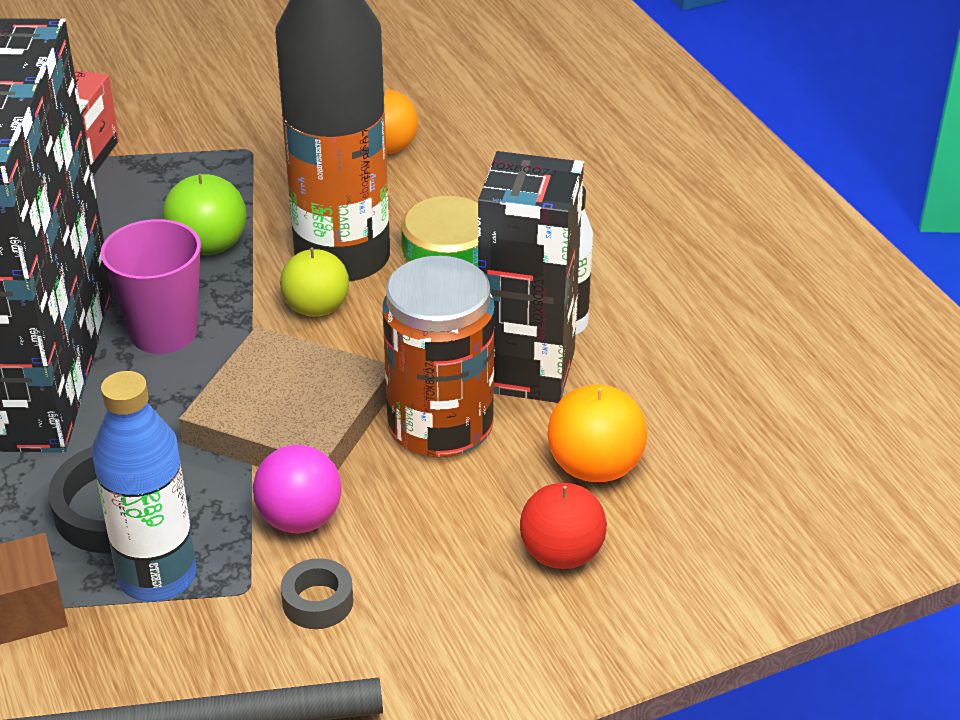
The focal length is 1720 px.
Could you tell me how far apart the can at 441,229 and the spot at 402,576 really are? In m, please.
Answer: ~0.39 meters
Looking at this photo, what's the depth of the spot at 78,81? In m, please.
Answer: ~1.66 meters
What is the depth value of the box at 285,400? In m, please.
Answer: ~1.38 meters
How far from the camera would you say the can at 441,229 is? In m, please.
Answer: ~1.55 meters
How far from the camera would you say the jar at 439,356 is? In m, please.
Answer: ~1.30 meters
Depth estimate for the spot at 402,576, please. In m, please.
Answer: ~1.28 meters
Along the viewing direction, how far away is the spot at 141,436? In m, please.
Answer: ~1.17 meters
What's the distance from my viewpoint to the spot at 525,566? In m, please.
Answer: ~1.29 meters
